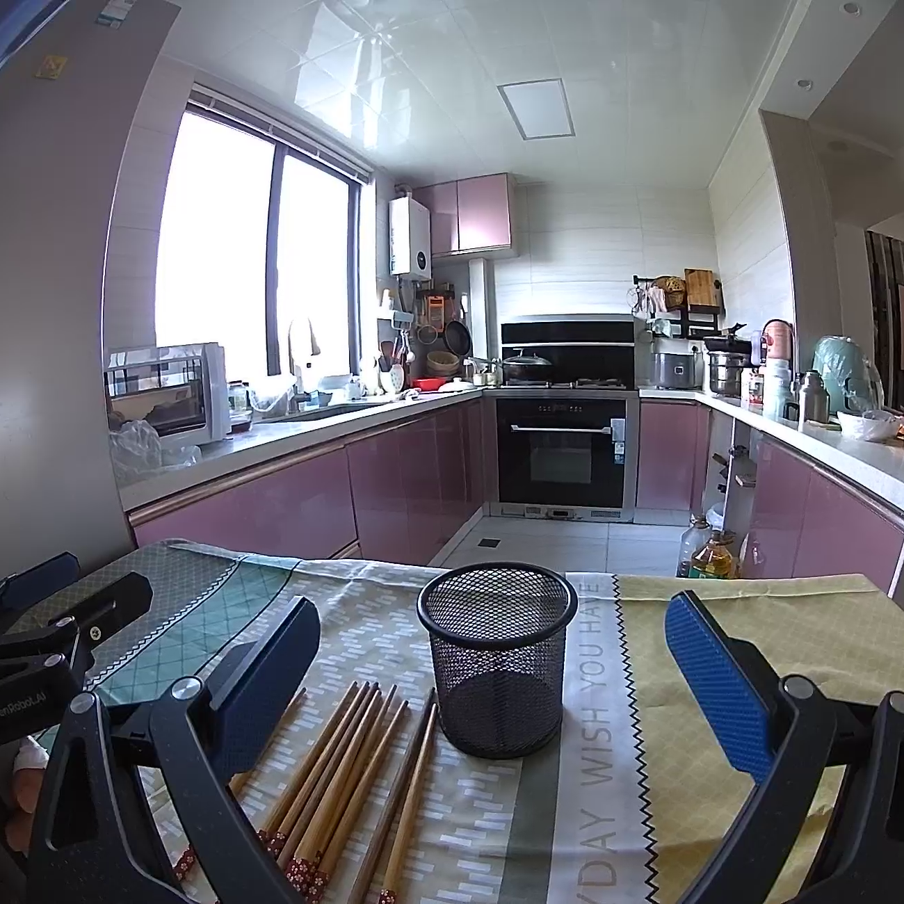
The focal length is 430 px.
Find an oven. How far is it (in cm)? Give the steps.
Location: (566, 447)
Edge pixels: (496, 453), (636, 455)
Size in the image = sqrt((636 - 496)^2 + (455 - 453)^2) = 140 px
Real size: about 81.3 cm
Depth = focal length * real size / size in the image = 430 * 81.3 / 140 = 249.7 cm
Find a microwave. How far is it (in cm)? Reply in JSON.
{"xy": [172, 387], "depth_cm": 75.0}
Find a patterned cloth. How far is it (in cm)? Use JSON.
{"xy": [617, 811], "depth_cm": 17.1}
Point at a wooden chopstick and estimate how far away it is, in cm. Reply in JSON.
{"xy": [408, 817], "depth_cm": 17.2}
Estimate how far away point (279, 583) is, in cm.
41.6
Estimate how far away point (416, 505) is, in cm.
172.1
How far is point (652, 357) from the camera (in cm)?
259.2
